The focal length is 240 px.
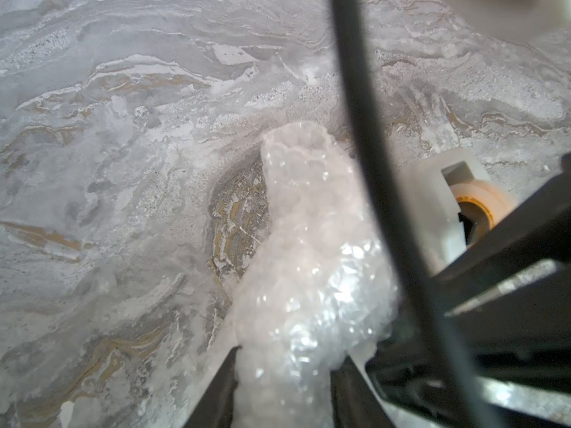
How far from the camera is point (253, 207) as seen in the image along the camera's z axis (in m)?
0.173

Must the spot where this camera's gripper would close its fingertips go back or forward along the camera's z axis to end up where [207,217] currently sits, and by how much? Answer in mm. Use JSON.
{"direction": "forward", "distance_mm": 72}

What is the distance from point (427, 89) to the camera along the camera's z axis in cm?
23.4

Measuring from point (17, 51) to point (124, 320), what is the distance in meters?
0.194

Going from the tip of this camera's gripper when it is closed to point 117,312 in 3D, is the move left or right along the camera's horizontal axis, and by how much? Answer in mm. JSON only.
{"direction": "left", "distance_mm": 101}

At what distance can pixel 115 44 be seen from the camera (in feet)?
0.614

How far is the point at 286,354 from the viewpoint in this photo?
8.8 centimetres

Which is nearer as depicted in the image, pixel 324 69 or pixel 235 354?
pixel 235 354

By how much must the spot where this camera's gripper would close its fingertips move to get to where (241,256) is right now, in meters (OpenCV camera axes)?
(-0.031, -0.025, 0.069)

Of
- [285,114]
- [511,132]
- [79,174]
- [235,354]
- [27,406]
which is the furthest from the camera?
[511,132]

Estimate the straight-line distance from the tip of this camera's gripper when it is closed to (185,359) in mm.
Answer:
83

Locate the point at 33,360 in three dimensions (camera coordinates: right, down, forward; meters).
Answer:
(-0.138, 0.075, 0.130)

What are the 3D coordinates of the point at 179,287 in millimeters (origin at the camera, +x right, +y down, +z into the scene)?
(-67, 44, 152)

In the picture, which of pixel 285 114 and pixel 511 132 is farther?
pixel 511 132

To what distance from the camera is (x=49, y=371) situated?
0.428ft

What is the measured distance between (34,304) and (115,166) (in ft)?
0.288

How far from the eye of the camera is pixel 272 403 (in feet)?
0.273

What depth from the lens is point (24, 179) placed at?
0.152m

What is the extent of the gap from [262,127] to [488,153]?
0.215 m

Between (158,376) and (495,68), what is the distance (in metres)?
0.402

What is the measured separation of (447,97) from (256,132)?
0.194 m

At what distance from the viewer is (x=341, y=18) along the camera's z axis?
233 mm

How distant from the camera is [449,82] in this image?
0.794 feet

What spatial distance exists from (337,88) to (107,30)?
0.616 ft

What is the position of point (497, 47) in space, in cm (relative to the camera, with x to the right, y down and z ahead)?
(23.8, -17.5, 27.0)

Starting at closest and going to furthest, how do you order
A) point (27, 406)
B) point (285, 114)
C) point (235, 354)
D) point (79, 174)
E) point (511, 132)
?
1. point (235, 354)
2. point (27, 406)
3. point (79, 174)
4. point (285, 114)
5. point (511, 132)

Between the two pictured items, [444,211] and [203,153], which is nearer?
[444,211]
